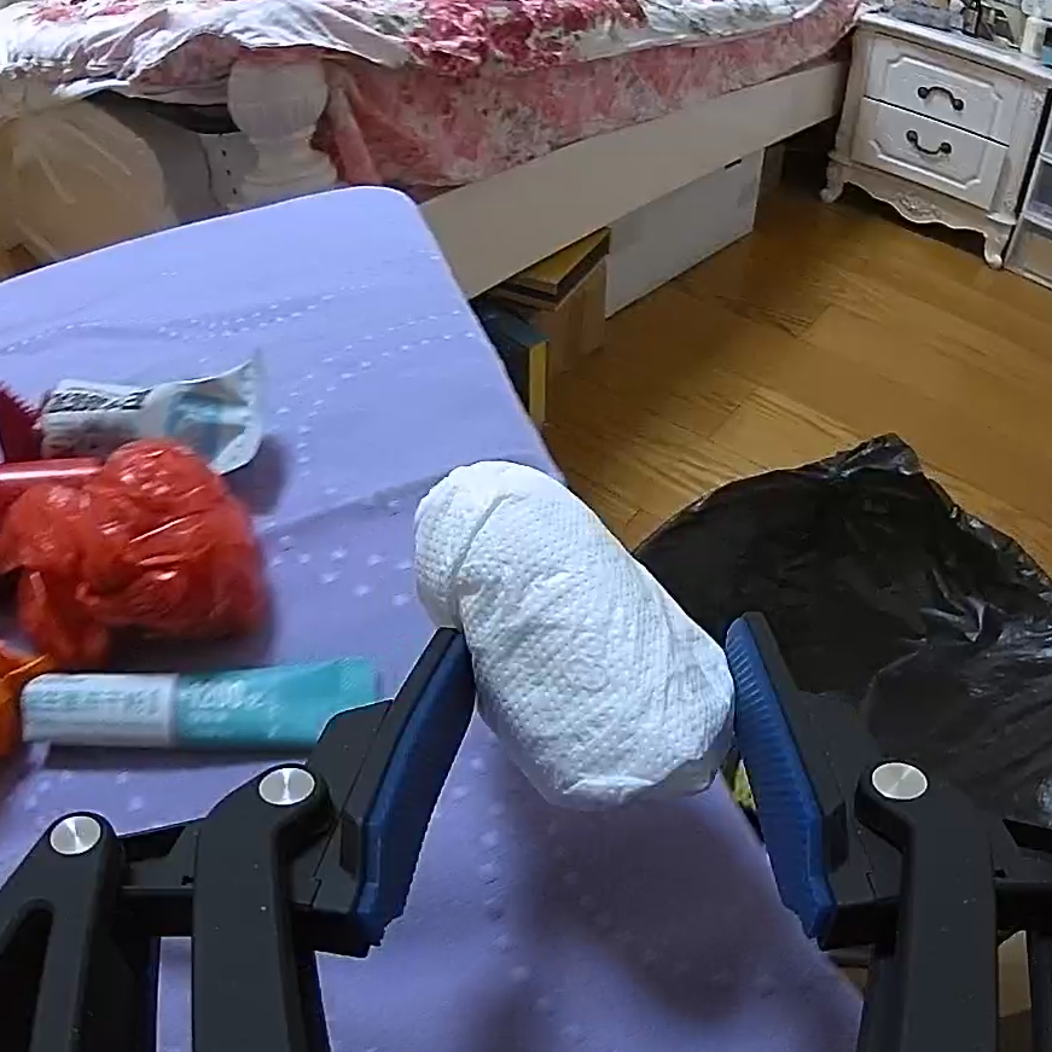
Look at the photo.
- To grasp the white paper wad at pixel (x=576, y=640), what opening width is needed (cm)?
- roughly 3 cm
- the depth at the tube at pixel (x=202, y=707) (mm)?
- roughly 146 mm
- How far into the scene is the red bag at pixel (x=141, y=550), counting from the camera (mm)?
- roughly 146 mm
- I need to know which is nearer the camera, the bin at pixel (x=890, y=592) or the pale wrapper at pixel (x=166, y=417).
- the pale wrapper
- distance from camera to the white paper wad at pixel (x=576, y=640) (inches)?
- roughly 4 in
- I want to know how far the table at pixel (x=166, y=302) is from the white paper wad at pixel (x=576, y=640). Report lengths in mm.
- roughly 284 mm
